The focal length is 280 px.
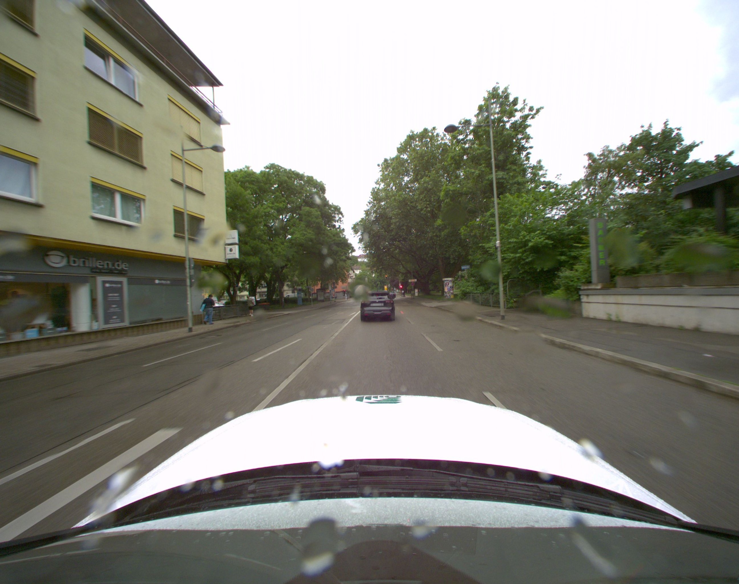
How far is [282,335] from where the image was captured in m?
10.8

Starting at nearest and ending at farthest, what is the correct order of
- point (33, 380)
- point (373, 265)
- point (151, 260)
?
point (33, 380) → point (151, 260) → point (373, 265)

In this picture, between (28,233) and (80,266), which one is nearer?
(28,233)

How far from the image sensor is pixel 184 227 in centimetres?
1331

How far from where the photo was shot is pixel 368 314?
44.6 ft

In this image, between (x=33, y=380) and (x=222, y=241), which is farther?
(x=222, y=241)

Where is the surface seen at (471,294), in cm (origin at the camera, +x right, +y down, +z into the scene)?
(823, 34, 2342)

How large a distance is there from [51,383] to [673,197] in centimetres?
1724

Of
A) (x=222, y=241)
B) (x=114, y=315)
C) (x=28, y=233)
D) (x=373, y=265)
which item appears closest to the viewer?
(x=28, y=233)

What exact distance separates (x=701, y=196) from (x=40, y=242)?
844 inches

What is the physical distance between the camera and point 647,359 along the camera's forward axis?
5220 mm

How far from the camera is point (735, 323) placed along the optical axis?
21.9 feet

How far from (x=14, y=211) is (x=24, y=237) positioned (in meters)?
0.78

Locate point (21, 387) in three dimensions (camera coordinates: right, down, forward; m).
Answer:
(-7.36, 2.00, 5.76)

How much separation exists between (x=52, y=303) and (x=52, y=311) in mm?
632

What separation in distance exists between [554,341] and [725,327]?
3.85 metres

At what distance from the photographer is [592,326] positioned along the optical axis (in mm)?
8984

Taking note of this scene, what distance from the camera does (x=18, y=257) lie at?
366 inches

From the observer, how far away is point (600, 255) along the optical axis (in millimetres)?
10711

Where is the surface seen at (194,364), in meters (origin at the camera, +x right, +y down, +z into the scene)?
(-4.32, 1.74, 6.61)

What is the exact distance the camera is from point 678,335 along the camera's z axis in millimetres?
7062

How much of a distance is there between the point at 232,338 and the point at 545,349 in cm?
1072

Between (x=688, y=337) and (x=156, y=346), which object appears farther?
(x=156, y=346)
